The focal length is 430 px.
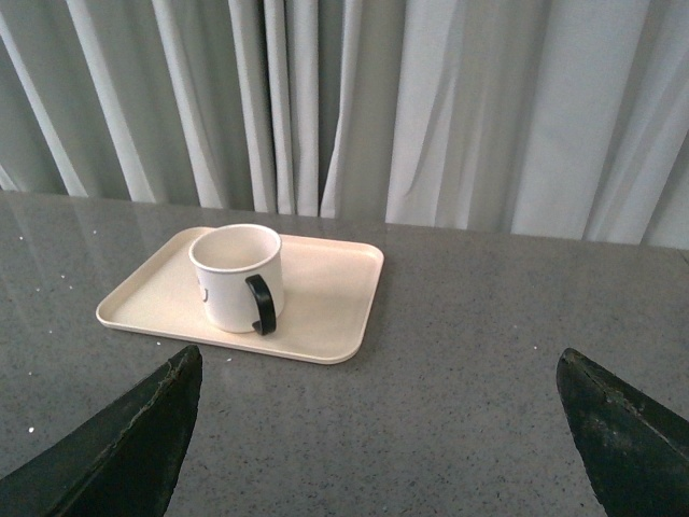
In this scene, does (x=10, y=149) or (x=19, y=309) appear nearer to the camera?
(x=19, y=309)

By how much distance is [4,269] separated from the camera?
0.572m

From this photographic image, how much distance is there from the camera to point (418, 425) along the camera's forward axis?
36.4cm

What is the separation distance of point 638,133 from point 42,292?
76.1 cm

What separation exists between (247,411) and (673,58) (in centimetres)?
57.9

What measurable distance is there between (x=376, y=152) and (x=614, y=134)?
12.20 inches

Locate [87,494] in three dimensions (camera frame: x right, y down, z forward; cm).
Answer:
(-3.7, 3.3, 6.1)

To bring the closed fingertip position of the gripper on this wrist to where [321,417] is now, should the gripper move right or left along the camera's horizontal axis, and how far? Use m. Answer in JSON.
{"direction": "left", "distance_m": 0.028}

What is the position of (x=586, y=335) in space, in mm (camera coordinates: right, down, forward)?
(260, 77, 458)

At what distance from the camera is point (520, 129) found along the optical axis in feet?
1.887

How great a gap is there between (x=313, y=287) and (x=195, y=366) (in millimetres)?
441

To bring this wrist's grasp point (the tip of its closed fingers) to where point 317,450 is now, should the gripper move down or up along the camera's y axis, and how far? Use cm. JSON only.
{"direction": "down", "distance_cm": 12.9}

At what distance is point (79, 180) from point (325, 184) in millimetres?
458

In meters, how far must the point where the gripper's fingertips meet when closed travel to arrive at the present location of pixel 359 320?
0.381

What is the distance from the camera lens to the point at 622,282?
1.783ft

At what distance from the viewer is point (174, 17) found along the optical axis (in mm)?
571

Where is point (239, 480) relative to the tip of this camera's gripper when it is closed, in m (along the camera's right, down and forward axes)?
(-0.088, 0.143, 0.223)

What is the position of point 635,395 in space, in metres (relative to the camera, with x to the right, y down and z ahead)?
(0.055, 0.025, 0.080)

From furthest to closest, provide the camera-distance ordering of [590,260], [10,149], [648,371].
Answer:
1. [10,149]
2. [590,260]
3. [648,371]

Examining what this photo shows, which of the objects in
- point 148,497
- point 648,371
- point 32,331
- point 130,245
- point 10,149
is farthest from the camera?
point 10,149

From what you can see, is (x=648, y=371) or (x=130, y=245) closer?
(x=648, y=371)

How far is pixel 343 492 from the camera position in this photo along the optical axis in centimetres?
31.6

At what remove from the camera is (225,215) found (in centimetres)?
71.2

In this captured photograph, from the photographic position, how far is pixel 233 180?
724 mm

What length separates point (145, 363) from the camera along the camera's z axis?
0.428 meters

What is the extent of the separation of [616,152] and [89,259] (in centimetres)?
72.1

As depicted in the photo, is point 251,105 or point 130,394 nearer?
point 130,394
